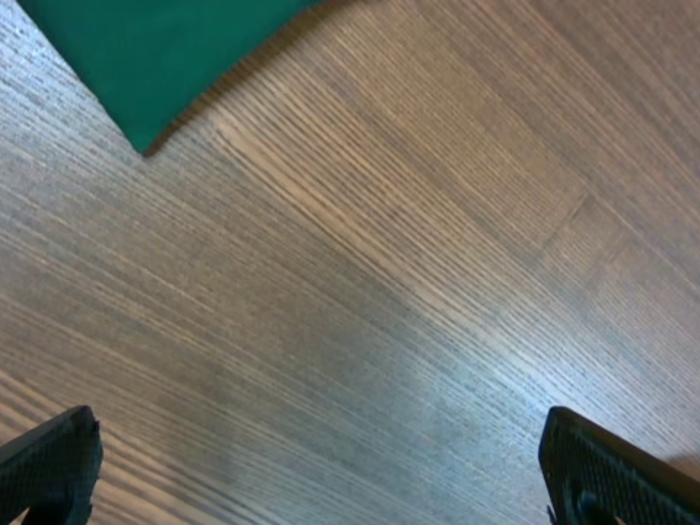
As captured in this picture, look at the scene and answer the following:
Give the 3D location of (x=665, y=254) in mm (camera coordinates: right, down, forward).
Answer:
(172, -4, 266)

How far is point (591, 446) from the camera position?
0.081 meters

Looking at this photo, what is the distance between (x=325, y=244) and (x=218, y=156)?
2.28 inches

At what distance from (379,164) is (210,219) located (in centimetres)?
7.6

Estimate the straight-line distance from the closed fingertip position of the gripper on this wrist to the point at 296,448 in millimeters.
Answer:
136

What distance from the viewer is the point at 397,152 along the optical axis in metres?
0.210

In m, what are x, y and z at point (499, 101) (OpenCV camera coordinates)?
(0.068, -0.074, 0.221)

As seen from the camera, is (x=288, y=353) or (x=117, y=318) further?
(x=288, y=353)

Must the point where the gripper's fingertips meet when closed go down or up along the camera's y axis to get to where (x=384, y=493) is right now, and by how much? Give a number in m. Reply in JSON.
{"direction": "down", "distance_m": 0.082}

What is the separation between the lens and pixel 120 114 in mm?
163

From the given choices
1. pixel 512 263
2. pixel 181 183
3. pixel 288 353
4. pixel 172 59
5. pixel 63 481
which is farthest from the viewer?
pixel 512 263

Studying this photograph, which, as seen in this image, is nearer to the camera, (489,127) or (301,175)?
(301,175)

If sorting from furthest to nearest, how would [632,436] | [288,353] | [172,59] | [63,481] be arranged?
1. [632,436]
2. [288,353]
3. [172,59]
4. [63,481]

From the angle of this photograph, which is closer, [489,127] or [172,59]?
[172,59]

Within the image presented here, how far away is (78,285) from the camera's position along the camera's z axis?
0.179 meters

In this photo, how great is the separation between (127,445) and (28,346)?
0.189 ft

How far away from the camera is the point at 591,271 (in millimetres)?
253

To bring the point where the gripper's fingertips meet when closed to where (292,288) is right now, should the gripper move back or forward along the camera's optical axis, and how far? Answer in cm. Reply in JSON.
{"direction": "forward", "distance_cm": 11.1}

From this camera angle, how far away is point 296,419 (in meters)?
0.217

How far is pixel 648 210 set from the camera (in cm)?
25.8

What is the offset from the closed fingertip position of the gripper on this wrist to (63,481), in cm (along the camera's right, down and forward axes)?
(-4.4, 0.5, -1.6)

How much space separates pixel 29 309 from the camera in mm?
175

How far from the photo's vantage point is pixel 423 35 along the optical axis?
205mm

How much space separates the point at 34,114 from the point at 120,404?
0.387ft

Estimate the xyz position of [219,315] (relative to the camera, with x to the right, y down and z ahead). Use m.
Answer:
(-0.055, 0.023, 0.198)

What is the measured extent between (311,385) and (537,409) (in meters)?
0.127

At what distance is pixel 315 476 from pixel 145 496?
3.03 inches
